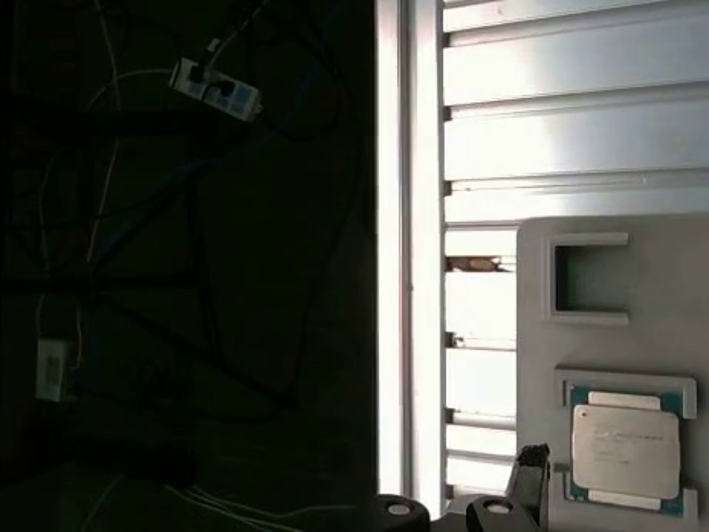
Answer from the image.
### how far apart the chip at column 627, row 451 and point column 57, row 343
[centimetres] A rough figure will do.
Approximately 169cm.

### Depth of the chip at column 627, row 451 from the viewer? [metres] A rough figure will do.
Approximately 0.28m.

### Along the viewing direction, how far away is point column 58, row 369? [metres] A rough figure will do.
Approximately 1.66m.

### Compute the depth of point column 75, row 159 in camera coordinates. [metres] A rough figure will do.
Approximately 1.69m.

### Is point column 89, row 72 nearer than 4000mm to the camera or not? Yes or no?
Yes.

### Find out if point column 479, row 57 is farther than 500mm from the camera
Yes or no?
No.

